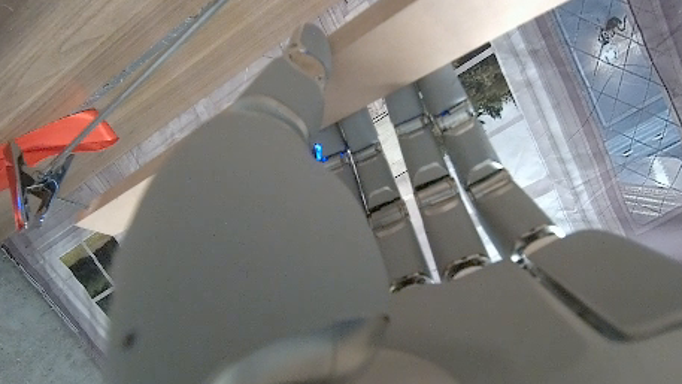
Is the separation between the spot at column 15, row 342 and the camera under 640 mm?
No
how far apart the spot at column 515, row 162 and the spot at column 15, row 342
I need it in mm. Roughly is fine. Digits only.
1209
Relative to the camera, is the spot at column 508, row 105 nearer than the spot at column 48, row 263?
Yes
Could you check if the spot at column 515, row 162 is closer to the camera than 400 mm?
No
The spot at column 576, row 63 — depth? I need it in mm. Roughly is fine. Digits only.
574
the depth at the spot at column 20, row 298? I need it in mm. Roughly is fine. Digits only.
873
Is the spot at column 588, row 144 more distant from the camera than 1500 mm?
No
